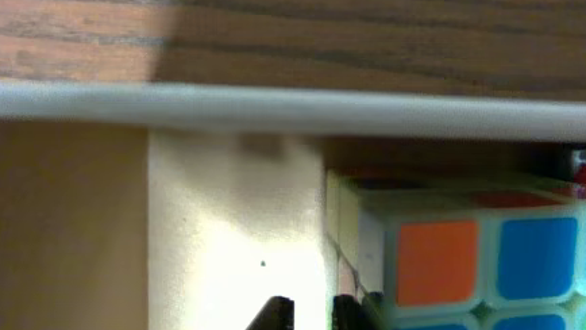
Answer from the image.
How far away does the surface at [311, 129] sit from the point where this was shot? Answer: 13.7 centimetres.
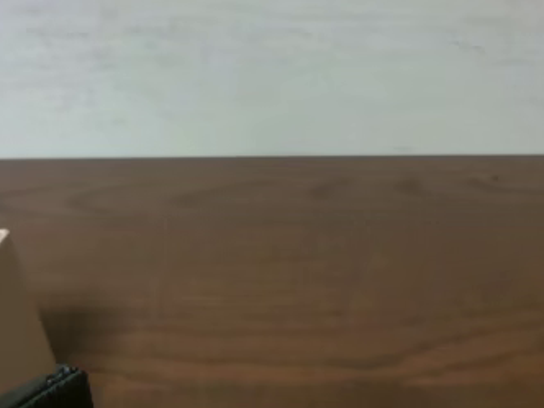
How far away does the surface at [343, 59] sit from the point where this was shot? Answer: 55.4 centimetres.
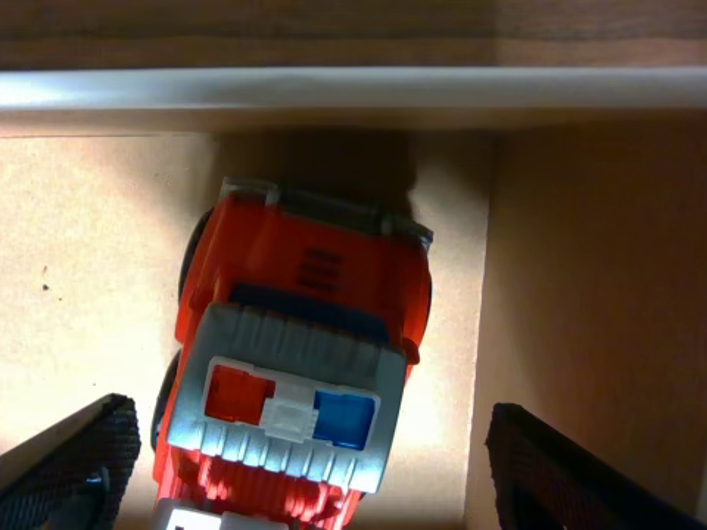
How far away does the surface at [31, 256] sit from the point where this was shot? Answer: 14.5 centimetres.
